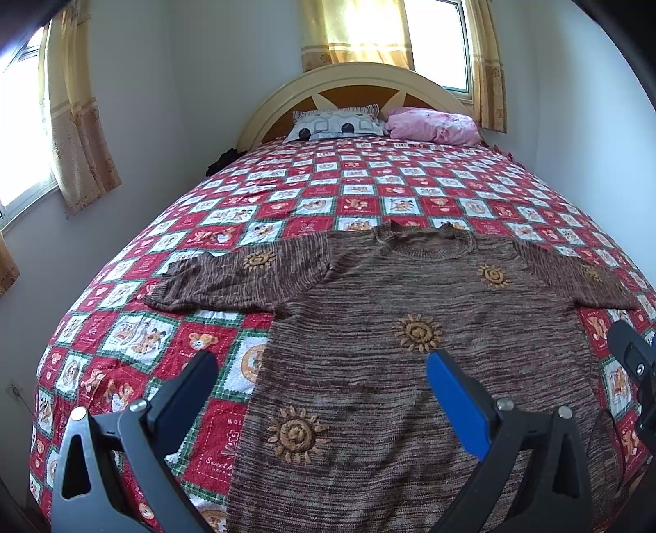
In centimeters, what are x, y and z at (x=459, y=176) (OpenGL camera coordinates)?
(44.7, 32.7, -66.7)

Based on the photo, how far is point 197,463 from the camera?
0.164 meters

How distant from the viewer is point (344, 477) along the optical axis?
15.2cm

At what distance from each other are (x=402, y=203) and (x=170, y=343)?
0.509 meters

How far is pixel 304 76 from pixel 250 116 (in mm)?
522

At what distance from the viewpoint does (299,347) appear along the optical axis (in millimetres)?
257

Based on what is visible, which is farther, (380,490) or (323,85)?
(323,85)

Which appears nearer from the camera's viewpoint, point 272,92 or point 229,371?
point 229,371

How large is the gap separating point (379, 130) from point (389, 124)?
0.247 ft

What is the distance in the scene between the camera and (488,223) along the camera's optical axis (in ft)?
1.414

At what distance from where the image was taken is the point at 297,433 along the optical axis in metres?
0.183

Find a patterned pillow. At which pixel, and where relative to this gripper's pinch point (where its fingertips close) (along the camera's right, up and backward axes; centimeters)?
[338,125], offset (11.4, 95.7, -117.5)

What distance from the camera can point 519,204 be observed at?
49.5 centimetres

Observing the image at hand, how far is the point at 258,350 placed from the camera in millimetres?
263

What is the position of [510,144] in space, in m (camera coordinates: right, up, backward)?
(1.536, 1.082, -1.364)

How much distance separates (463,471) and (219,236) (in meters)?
0.546

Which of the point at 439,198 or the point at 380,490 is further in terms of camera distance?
the point at 439,198

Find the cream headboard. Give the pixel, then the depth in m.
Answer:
(353,74), 1.282 m

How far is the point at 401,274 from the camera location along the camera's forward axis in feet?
1.080
